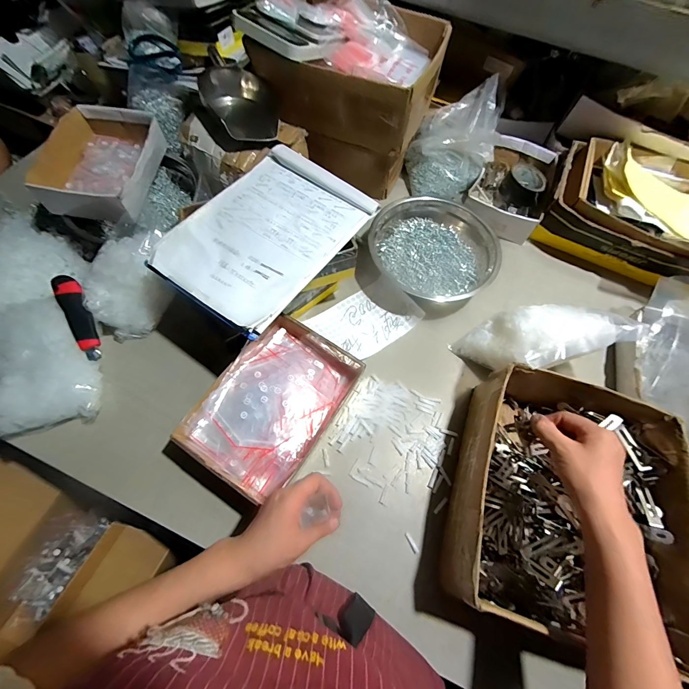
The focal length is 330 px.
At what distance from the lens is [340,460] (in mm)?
535

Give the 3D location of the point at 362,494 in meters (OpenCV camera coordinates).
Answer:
(0.028, 0.232, 0.518)

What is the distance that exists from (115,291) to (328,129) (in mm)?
515

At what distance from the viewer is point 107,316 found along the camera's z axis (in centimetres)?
56.0

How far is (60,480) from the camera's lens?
0.671m

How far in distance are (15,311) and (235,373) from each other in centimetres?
39.8

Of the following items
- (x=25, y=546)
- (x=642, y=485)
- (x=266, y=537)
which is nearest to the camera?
(x=266, y=537)

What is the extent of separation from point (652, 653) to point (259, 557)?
36.3 cm

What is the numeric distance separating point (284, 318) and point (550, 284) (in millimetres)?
575

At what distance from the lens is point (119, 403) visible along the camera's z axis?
55.4cm

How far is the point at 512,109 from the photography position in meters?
0.795

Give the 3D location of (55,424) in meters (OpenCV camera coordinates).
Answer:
(-0.446, 0.124, 0.516)

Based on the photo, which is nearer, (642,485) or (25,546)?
(642,485)

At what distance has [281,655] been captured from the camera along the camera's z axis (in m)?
0.269

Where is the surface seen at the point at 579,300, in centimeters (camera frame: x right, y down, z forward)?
(49.6, -9.3, 70.4)

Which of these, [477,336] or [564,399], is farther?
[477,336]

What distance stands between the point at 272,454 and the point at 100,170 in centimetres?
63.3

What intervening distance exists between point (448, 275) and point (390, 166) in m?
0.271

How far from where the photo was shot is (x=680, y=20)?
0.567 m

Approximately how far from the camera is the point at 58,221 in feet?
2.211

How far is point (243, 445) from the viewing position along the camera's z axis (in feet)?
1.599

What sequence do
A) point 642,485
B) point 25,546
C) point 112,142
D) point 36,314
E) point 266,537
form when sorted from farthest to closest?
point 112,142, point 25,546, point 36,314, point 642,485, point 266,537

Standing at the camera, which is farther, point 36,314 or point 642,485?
point 36,314
